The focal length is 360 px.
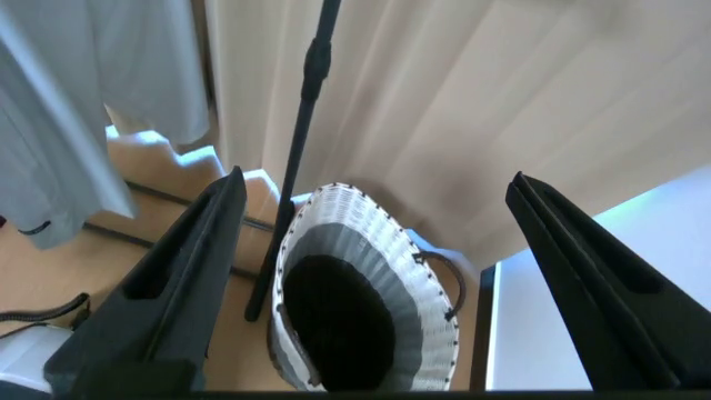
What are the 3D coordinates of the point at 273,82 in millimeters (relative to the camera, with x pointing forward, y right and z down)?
(830, -187, -276)

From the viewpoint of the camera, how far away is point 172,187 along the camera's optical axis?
1049 mm

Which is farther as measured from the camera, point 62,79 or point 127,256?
point 127,256

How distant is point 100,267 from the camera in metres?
0.93

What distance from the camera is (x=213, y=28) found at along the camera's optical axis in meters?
0.73

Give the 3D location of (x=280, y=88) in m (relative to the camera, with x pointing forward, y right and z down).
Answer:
(0.844, -0.174, -0.267)

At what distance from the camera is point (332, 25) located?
0.41m

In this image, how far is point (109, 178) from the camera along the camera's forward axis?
0.72m

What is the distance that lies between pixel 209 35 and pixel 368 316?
0.77m

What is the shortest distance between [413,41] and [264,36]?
0.30 meters

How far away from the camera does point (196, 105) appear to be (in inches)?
36.51

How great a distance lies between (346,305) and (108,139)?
0.85 metres

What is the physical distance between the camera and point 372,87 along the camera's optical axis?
0.79 metres

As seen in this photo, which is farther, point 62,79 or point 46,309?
point 46,309

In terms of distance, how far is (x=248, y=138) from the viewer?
40.92 inches

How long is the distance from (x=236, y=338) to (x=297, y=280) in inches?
9.09

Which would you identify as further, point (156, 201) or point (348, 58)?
point (156, 201)

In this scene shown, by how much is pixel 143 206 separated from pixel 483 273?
102.9 centimetres

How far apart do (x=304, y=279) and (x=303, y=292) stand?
1.36 inches

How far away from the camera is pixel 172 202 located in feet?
3.39

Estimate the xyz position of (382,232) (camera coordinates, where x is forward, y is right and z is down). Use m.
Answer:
(0.829, 0.064, 0.070)
